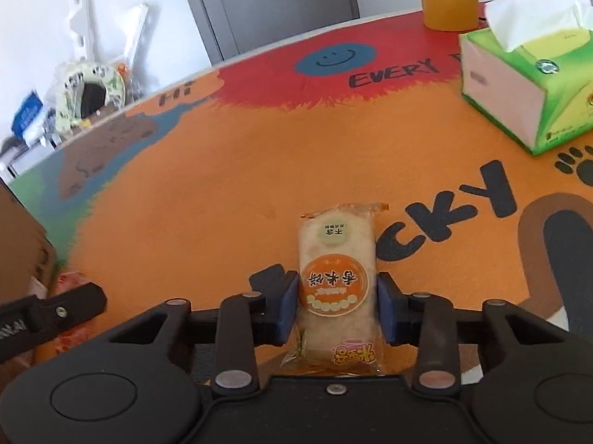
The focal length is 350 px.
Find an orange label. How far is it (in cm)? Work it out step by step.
Location: (335, 281)
Edges: (301, 285), (367, 285)
Size in the image = 367 - 301 = 66 px
Physical size ≈ 2.5 cm
Distance = focal length * physical size / size in the image = 350 * 2.5 / 66 = 13.3 cm
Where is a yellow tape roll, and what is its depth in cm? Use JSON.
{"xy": [448, 7], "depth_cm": 36.9}
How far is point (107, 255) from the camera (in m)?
0.22
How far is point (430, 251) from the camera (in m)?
0.18
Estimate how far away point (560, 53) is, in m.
0.18
